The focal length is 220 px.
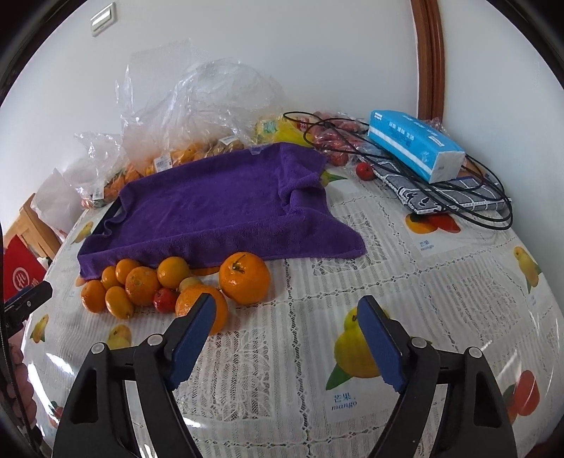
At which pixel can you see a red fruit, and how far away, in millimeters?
[364, 171], 285 millimeters

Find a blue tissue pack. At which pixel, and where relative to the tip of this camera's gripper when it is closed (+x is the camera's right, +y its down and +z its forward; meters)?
[416,144], offset (0.181, -0.169, 0.113)

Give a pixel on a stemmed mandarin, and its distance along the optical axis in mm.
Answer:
[244,277], 161 mm

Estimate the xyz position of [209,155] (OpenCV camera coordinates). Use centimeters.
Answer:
(-14.9, -16.5, 38.2)

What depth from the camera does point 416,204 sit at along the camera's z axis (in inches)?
8.39

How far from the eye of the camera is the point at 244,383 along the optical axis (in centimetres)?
12.9

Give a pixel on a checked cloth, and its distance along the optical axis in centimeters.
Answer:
[451,192], 23.4 centimeters

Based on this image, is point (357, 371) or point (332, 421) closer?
point (332, 421)

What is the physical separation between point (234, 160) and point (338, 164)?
172mm

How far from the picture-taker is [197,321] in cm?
8.5

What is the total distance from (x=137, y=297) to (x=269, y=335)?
0.132 meters

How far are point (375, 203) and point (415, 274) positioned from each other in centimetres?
10.6

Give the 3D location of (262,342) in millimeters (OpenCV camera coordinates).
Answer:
(-18, 80, 154)

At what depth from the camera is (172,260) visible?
0.190 metres

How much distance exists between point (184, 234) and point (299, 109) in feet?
1.374

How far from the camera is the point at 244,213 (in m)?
0.264

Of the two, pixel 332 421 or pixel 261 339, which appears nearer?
pixel 332 421

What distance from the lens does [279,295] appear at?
0.183 m

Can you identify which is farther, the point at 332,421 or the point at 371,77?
the point at 371,77

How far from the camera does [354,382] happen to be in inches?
4.73

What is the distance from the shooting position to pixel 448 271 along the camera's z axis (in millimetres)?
168
